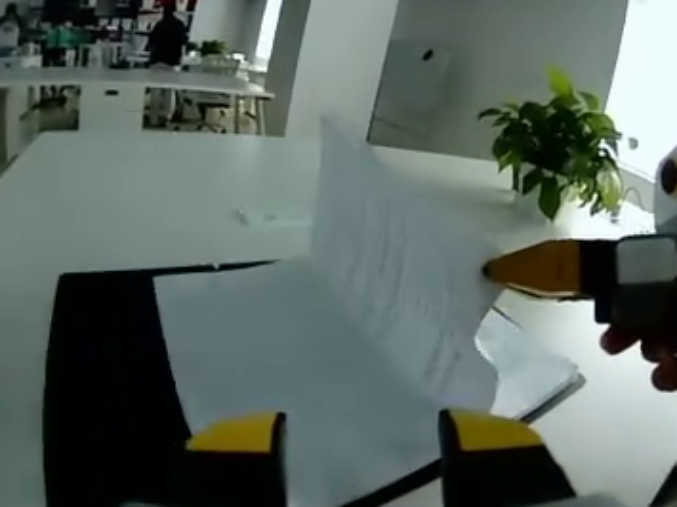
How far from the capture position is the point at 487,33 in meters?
2.795

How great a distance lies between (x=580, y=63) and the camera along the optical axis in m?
2.154

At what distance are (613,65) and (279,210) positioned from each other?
2557mm

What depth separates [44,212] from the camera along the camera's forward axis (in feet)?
1.554

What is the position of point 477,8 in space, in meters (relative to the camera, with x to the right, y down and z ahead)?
(1.176, -2.100, 2.836)

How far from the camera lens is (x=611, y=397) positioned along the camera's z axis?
0.346 m

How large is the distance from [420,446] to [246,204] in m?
0.482

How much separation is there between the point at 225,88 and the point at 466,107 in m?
1.924

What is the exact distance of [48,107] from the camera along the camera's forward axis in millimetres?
4001

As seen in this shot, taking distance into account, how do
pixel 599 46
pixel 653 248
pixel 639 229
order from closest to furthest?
pixel 653 248
pixel 639 229
pixel 599 46

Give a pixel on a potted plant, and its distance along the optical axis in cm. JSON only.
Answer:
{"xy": [561, 143], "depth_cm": 80.4}

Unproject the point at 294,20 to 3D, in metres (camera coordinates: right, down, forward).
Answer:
(-0.356, -1.752, 2.655)

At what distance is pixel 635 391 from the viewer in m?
0.355

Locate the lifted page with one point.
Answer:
(388, 260)

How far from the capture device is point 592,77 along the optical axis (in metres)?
2.103

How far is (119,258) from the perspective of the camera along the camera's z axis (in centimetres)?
42.6

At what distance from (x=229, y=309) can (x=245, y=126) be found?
343.8 centimetres

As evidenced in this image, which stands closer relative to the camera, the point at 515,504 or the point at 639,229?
the point at 515,504

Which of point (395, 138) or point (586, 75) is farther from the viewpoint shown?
point (395, 138)
